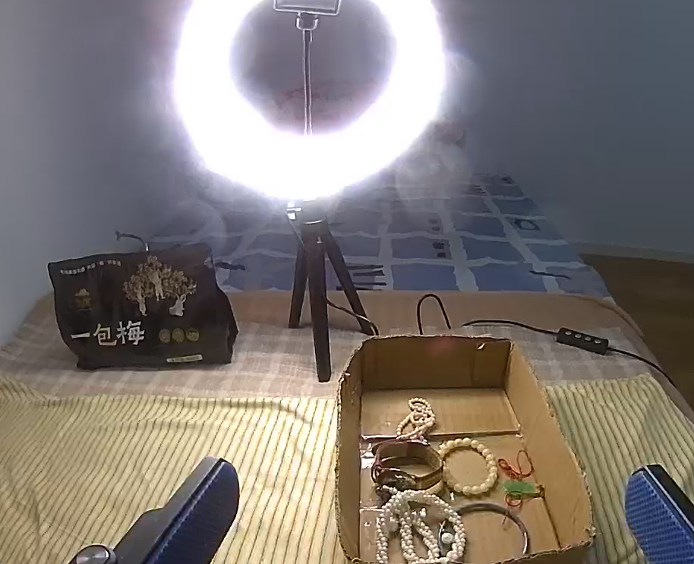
### which of the black printed bag near (140, 310) and the spot at (657, 96) does the camera see from farther away
Format: JSON
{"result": "spot at (657, 96)"}

### At what distance from the camera does the spot at (295, 365) appear? Answer in centimetres. Format: JSON
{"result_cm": 55.0}

### I'd like to know which is nearer the camera: the tripod near (310, 269) or the spot at (523, 33). Format: JSON
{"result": "tripod near (310, 269)"}

### how far away is the open cardboard box near (565, 458) from the camera in this shot
Answer in centimetres. Format: JSON
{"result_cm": 31.4}

### distance from the black printed bag near (140, 310) to the open cardboard box near (565, 458)? Answer in centimetres. Format: JSON
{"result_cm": 48.9}

### Nearer to camera: the spot at (679, 81), or the spot at (586, 437)? Format: JSON
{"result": "spot at (586, 437)"}

### farther from camera: the spot at (117, 395) or the spot at (68, 491)? Format: JSON
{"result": "spot at (117, 395)"}

### What is the distance between the tripod near (310, 269) and the spot at (523, 33), measured point to point? Answer in centimetres. Format: JSON
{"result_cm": 145.4}

